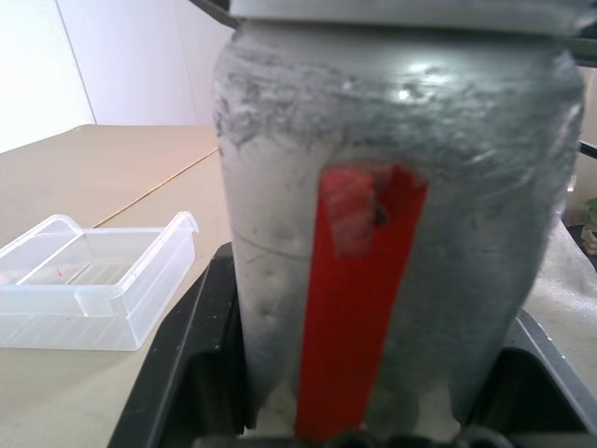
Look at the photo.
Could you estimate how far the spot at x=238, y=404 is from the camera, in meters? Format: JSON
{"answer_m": 0.063}

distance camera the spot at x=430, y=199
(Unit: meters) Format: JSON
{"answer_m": 0.053}

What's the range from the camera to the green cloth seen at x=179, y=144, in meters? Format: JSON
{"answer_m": null}

